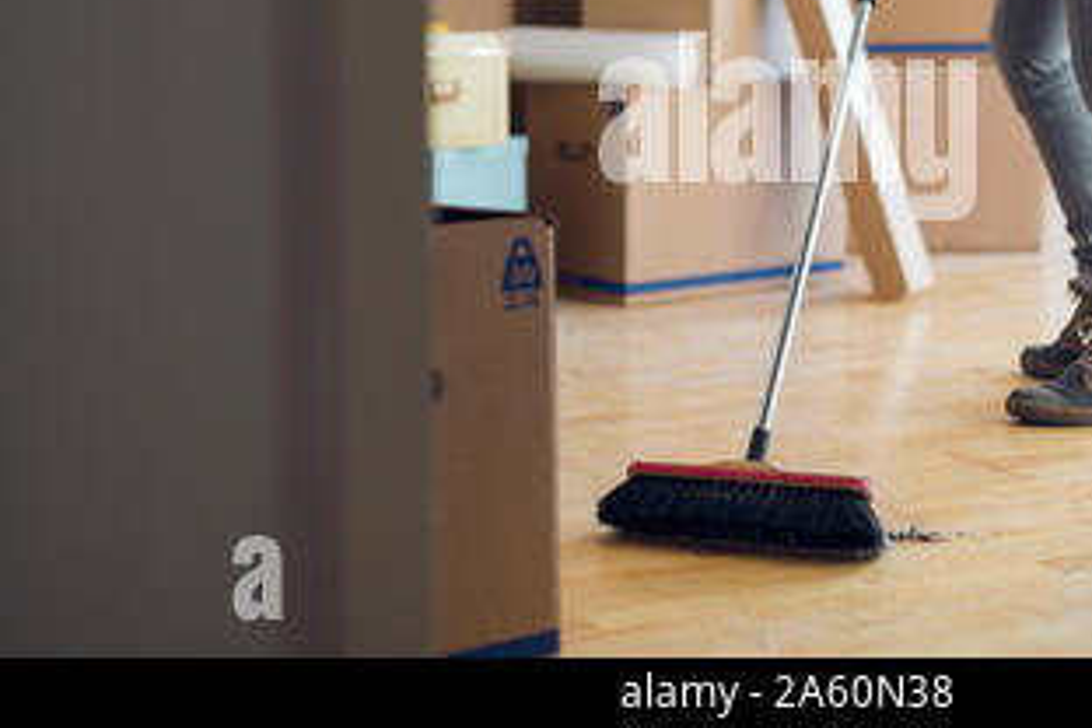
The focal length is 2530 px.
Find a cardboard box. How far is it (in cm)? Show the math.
Position in the image: (495, 435)
Edge pixels: (491, 218), (498, 652)
Size in the image = √((498 − 491)² + (652 − 218)²) = 434 px
Real size ≈ 51.5 cm
Distance from the camera = focal length × real size / size in the image = 2530 × 51.5 / 434 = 300.2 cm
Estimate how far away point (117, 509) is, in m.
2.649
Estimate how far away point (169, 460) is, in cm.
265.5
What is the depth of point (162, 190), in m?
2.638
